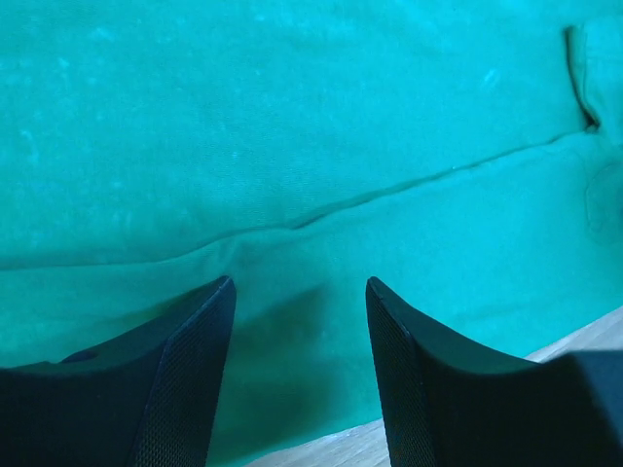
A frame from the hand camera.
> Going by depth from the camera, is the surface at 509,402 the nearer one relative to the surface at 241,21? Yes or no?
yes
> how far is the surface at 250,177 from the surface at 544,243 in real life
(in cm) A rough figure will do. Just the number.
18
> Estimate how far from the lens the surface at 544,243 is. (in cm) A rough figure will do. Just the number.
22
> What's farther from the viewpoint: the surface at 548,224 or the surface at 49,36?
surface at 548,224
> For this image, determine the depth of the surface at 146,154. (in cm) A rough figure will do. Just the number.
14
